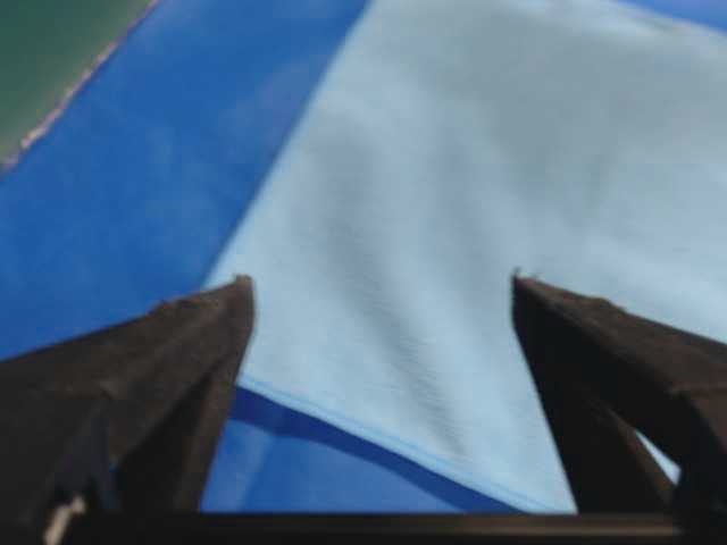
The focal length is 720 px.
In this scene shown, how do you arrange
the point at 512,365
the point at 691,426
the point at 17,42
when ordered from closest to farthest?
the point at 691,426 < the point at 512,365 < the point at 17,42

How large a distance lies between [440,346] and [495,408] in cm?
3.2

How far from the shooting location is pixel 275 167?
334 mm

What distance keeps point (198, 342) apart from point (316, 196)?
8.56 inches

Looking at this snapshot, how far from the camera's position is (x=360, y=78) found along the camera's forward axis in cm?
36.6

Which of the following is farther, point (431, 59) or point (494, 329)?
point (431, 59)

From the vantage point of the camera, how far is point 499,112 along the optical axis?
1.173 feet

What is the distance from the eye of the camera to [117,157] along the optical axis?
13.17 inches

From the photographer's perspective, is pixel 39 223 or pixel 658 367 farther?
pixel 39 223

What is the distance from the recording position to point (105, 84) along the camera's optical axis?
359mm

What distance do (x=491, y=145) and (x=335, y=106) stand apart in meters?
0.078

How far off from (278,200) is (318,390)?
93 millimetres

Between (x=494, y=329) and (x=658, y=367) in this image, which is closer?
(x=658, y=367)

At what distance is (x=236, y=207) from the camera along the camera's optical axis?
1.055ft

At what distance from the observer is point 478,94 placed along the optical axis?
0.364 m

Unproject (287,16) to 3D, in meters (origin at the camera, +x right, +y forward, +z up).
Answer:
(-0.034, 0.390, 0.136)

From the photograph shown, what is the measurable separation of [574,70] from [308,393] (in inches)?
8.85

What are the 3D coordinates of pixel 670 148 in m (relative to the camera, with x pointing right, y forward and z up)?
(0.156, 0.350, 0.058)

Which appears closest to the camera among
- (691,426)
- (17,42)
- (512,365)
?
(691,426)

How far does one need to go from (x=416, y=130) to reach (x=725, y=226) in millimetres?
147

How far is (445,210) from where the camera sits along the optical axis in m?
0.323

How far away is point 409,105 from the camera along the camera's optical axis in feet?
1.172

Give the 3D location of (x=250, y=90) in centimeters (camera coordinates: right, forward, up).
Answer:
(-5.0, 36.0, 8.9)
